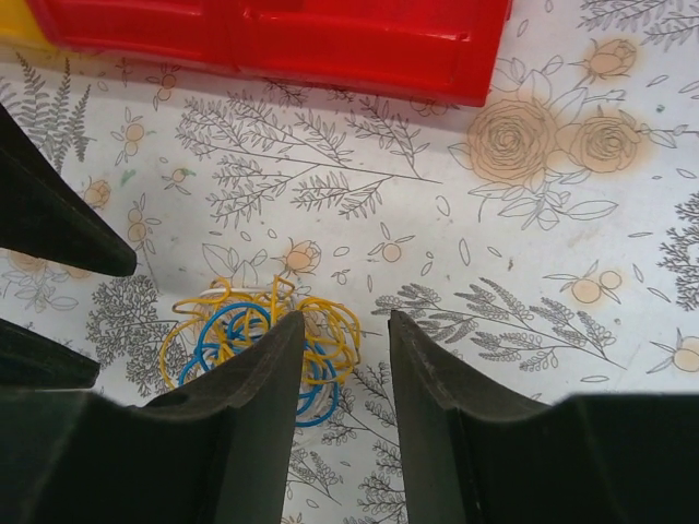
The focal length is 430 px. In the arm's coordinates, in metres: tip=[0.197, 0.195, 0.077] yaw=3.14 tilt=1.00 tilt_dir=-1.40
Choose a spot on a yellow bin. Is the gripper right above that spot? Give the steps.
Yellow bin: pixel (20, 30)
Spot straight below the gripper: (382, 319)
Offset right in the picture ~ -0.197 m
Offset up in the picture ~ 0.161 m
Picture right, in the arm's axes = (cos(yaw), sin(yaw)) = (cos(3.14), sin(3.14)) = (-1.000, 0.002)
Picture up, in the arm's axes = (-sin(yaw), cos(yaw)) = (-0.002, -1.000)
Move = offset right * picture right + offset up * picture up = -0.197 * (-1.000, 0.002) + 0.161 * (-0.002, -1.000) = (0.197, -0.161) m
Goal = tip + move = (0.197, 0.195) + (0.197, -0.161) = (0.394, 0.034) m
Length of the move = sqrt(0.197**2 + (-0.161)**2) = 0.254 m
Lined up (within 0.02 m)? 0.254 >= 0.02, so no
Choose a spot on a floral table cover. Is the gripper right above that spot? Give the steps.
Floral table cover: pixel (528, 223)
Spot straight below the gripper: (382, 319)
Offset right in the picture ~ 0.068 m
Offset up in the picture ~ 0.044 m
Picture right, in the arm's axes = (cos(yaw), sin(yaw)) = (cos(3.14), sin(3.14)) = (-1.000, 0.002)
Picture up, in the arm's axes = (-sin(yaw), cos(yaw)) = (-0.002, -1.000)
Move = offset right * picture right + offset up * picture up = 0.068 * (-1.000, 0.002) + 0.044 * (-0.002, -1.000) = (-0.068, -0.044) m
Goal = tip + move = (0.197, 0.195) + (-0.068, -0.044) = (0.129, 0.151) m
Length of the move = sqrt((-0.068)**2 + (-0.044)**2) = 0.081 m
Lined up (within 0.02 m)? 0.081 >= 0.02, so no
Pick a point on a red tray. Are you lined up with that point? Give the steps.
Red tray: pixel (404, 48)
Spot straight below the gripper: (382, 319)
Offset right in the picture ~ 0.019 m
Offset up in the picture ~ 0.112 m
Picture right, in the arm's axes = (cos(yaw), sin(yaw)) = (cos(3.14), sin(3.14)) = (-1.000, 0.002)
Picture up, in the arm's axes = (-sin(yaw), cos(yaw)) = (-0.002, -1.000)
Move = offset right * picture right + offset up * picture up = 0.019 * (-1.000, 0.002) + 0.112 * (-0.002, -1.000) = (-0.019, -0.112) m
Goal = tip + move = (0.197, 0.195) + (-0.019, -0.112) = (0.178, 0.083) m
Length of the move = sqrt((-0.019)**2 + (-0.112)**2) = 0.114 m
Lined up (within 0.02 m)? 0.114 >= 0.02, so no
